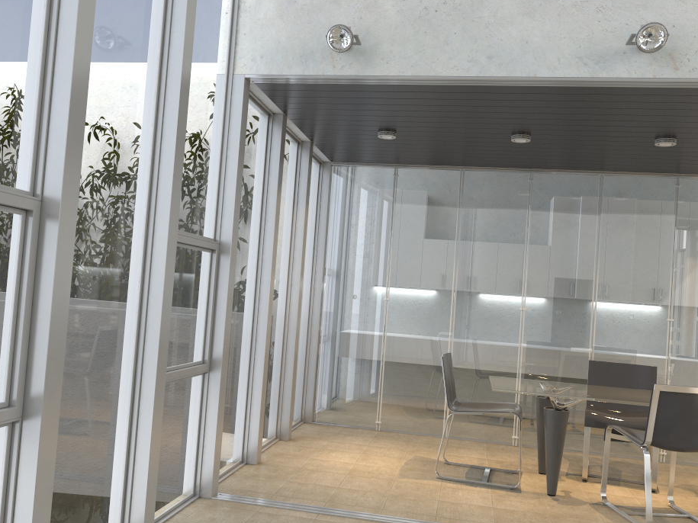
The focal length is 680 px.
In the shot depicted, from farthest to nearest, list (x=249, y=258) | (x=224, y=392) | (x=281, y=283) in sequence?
(x=281, y=283) > (x=249, y=258) > (x=224, y=392)

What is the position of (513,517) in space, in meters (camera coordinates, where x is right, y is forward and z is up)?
(1.05, 4.31, -1.63)

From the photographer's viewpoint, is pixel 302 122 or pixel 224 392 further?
pixel 302 122

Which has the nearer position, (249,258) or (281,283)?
(249,258)

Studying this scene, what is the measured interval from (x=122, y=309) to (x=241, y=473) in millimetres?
2116

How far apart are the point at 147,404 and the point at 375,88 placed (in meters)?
2.44

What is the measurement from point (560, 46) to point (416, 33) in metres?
0.85

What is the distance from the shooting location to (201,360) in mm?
4211

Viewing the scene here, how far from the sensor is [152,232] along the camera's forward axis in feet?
11.1

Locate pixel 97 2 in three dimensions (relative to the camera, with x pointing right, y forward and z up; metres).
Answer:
(-1.06, 2.85, 1.09)

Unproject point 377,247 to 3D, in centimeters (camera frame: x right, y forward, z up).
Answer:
(29, 689, 14)

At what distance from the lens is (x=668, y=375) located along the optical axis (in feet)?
20.8

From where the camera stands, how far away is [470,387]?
667 centimetres

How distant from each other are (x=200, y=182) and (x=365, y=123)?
1776 millimetres

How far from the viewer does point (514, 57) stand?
405 cm

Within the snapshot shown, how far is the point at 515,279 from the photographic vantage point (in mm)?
6630

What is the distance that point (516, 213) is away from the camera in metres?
6.67

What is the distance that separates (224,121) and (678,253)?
4.46 m

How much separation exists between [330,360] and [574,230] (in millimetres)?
2730

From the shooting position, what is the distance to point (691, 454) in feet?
20.6

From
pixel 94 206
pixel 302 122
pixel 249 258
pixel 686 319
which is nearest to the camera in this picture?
pixel 94 206

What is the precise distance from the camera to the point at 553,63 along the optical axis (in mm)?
4006

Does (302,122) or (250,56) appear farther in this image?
(302,122)
